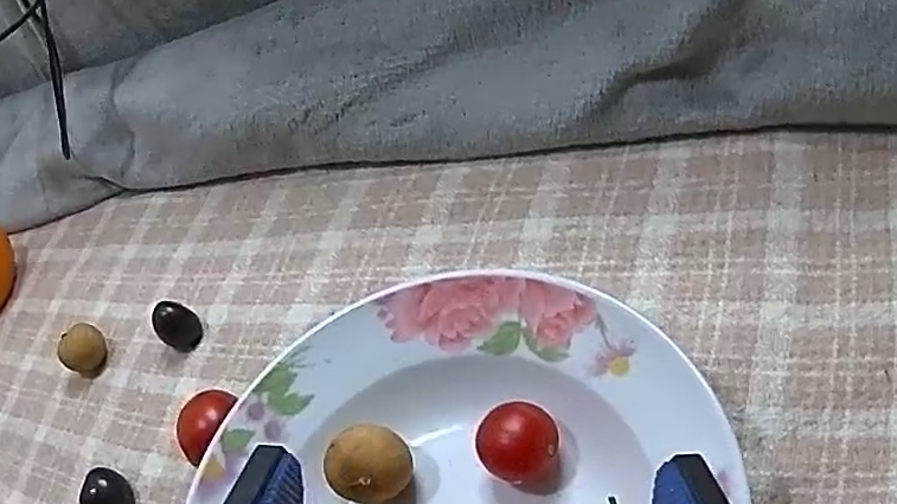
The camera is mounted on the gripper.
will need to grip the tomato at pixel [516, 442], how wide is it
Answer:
1 in
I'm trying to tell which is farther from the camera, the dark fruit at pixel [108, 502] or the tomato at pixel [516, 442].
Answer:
The dark fruit
